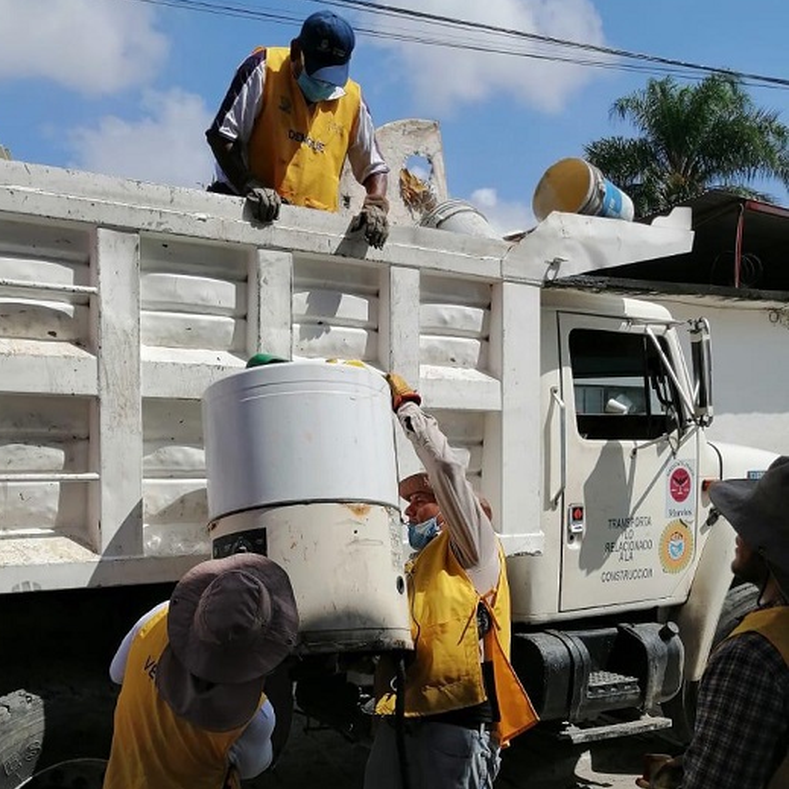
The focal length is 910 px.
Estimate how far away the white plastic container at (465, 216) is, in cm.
380.9
